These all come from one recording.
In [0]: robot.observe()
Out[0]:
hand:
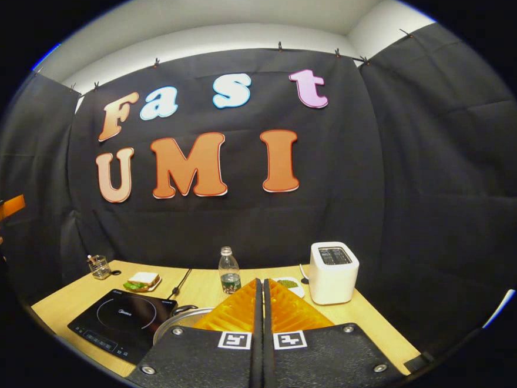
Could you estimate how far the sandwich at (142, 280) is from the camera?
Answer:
Roughly 51.1 centimeters.
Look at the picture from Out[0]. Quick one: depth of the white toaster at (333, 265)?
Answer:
Roughly 41.8 centimeters.
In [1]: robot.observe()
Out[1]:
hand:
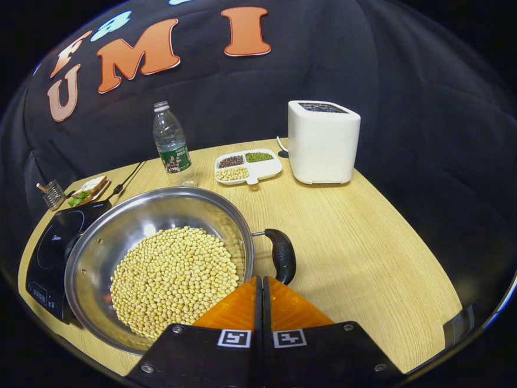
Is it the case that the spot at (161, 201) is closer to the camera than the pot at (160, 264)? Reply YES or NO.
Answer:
NO.
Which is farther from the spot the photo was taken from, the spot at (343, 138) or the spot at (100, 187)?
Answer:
The spot at (100, 187).
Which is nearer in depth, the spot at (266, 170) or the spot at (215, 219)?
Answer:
The spot at (215, 219).
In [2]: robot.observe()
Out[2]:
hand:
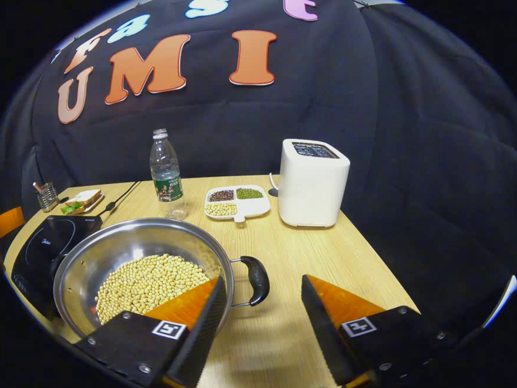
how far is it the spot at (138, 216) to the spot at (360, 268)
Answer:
Roughly 49.1 centimeters.
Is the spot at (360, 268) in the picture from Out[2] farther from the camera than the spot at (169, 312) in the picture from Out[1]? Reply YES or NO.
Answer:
YES.
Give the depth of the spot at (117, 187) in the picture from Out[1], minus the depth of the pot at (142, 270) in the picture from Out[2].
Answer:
16.9 centimeters.
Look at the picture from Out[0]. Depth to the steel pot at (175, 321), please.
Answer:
Roughly 30.7 centimeters.
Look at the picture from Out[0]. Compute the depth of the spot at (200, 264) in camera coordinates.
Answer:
Roughly 80.9 centimeters.
